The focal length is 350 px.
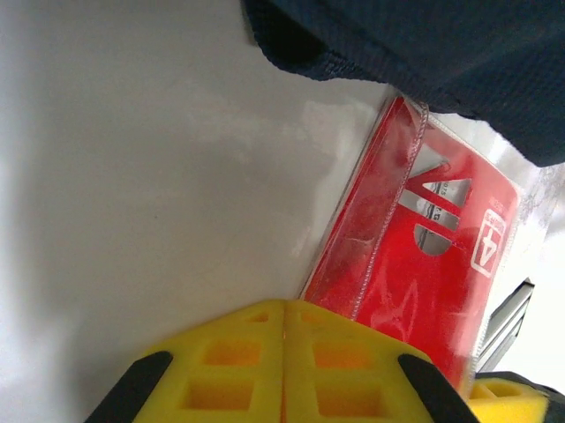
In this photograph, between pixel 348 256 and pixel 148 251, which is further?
pixel 348 256

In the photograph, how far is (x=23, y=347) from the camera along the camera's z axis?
5.3cm

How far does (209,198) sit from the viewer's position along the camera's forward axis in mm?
68

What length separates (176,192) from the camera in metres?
0.063

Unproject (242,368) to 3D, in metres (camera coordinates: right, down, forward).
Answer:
(-0.007, 0.028, 0.060)

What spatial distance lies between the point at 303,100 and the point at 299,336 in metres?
0.051

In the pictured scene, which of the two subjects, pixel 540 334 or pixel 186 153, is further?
pixel 540 334

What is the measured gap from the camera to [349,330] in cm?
7.3

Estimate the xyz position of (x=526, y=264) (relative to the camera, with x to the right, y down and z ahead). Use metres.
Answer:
(0.267, 0.060, 0.372)

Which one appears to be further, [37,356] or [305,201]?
[305,201]

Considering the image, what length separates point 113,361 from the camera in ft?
0.210

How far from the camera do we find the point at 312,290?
0.100 meters

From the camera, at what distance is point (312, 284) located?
100 mm

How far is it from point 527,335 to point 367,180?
522 mm

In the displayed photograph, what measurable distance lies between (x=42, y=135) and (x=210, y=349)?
0.048 metres

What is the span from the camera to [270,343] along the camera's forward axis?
0.068 metres

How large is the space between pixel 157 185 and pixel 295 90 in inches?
1.42

